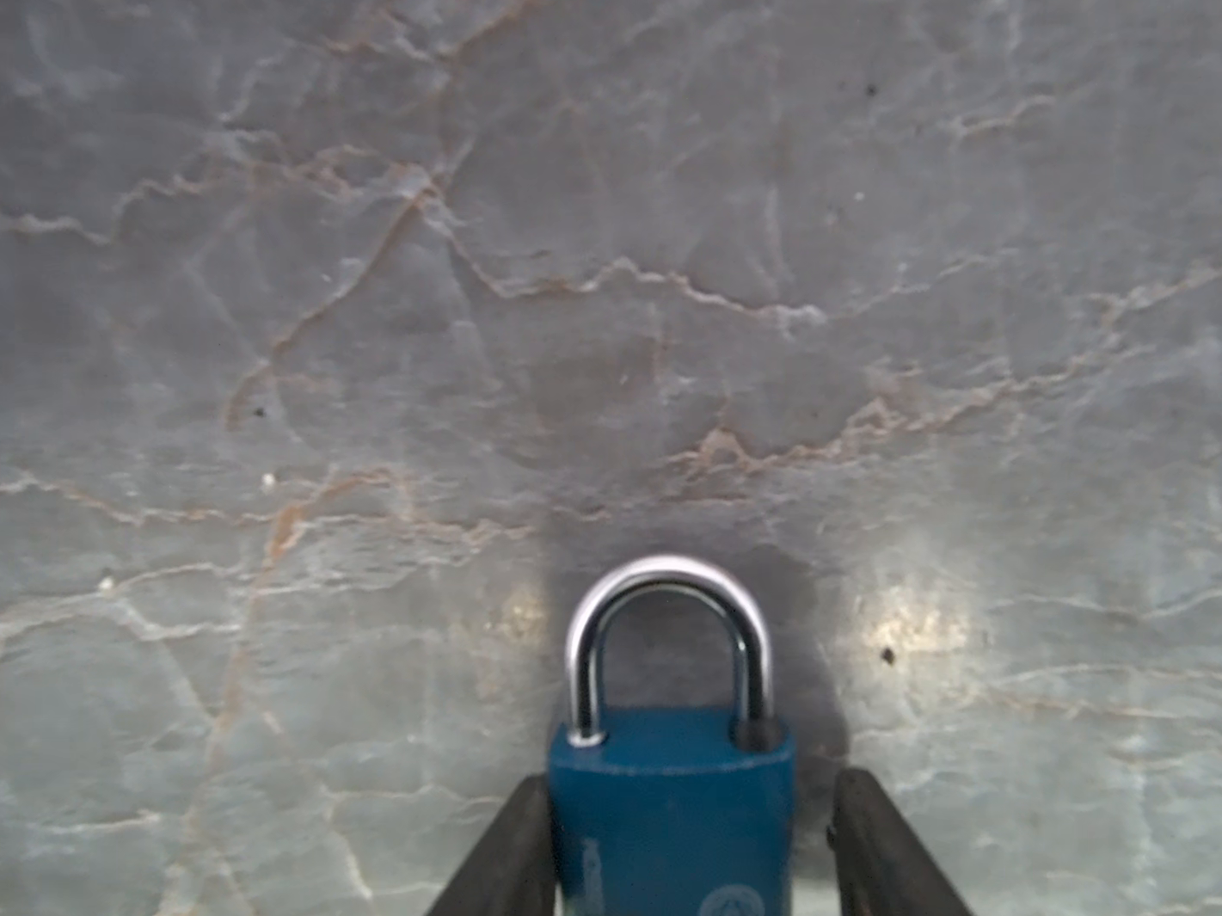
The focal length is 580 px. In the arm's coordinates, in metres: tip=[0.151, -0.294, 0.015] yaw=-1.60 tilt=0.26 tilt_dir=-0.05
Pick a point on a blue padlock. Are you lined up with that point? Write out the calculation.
Blue padlock: pixel (672, 786)
Going straight down, the gripper lands at: (681, 815)
Offset right in the image ~ -0.001 m
Offset up in the image ~ 0.012 m
Image right, in the arm's axes = (cos(yaw), sin(yaw)) = (cos(-1.60), sin(-1.60)) = (-0.029, -1.000)
Image up, in the arm's axes = (-sin(yaw), cos(yaw)) = (1.000, -0.029)
Move = offset right * image right + offset up * image up = -0.001 * (-0.029, -1.000) + 0.012 * (1.000, -0.029) = (0.012, 0.001) m
New position = tip + move = (0.151, -0.294) + (0.012, 0.001) = (0.163, -0.293) m
Length of the move = sqrt(0.012**2 + 0.001**2) = 0.012 m
Lined up (within 0.02 m)? 0.012 < 0.02, so yes
